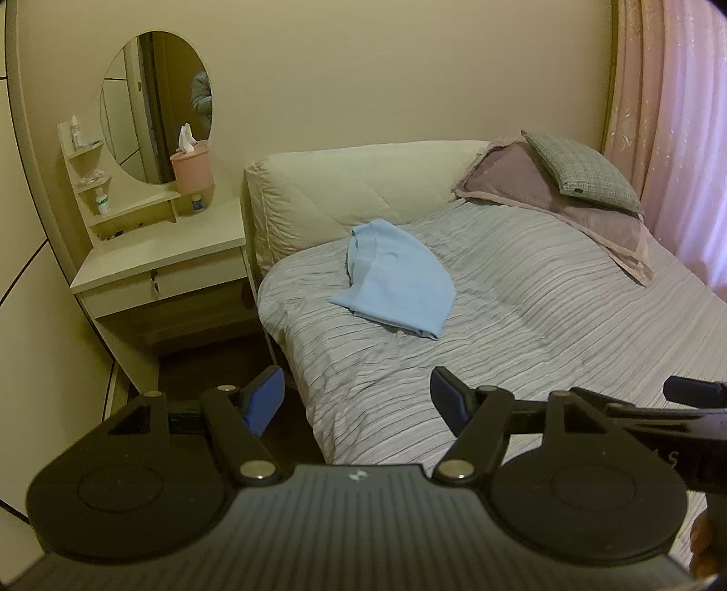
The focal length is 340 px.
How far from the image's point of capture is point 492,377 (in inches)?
24.67

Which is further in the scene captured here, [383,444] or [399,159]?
[399,159]

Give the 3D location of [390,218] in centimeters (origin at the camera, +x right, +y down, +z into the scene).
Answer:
(10.8, -27.1, 116.8)

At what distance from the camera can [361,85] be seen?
3.234 ft

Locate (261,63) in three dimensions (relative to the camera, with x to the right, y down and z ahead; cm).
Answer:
(-30.3, -71.4, 83.1)

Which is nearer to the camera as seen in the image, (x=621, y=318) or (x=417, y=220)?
(x=621, y=318)

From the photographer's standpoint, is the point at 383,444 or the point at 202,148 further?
the point at 202,148

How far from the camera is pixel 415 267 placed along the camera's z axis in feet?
2.858

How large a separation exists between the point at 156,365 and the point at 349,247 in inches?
41.10

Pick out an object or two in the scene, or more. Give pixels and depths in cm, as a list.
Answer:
- light blue garment (396, 277): 82.2 cm
- striped grey bedspread (523, 318): 74.0 cm
- cream padded headboard (364, 191): 109.8 cm
- white dressing table (159, 259): 82.2 cm

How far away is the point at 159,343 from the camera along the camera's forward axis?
132.7cm

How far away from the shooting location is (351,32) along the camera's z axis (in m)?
0.859

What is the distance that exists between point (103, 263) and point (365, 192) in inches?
35.01

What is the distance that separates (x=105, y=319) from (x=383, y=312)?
3.072ft

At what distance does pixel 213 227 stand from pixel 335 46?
0.704 m

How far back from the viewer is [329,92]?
0.967 m

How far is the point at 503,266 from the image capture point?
849 millimetres

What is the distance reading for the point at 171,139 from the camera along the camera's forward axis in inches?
34.94
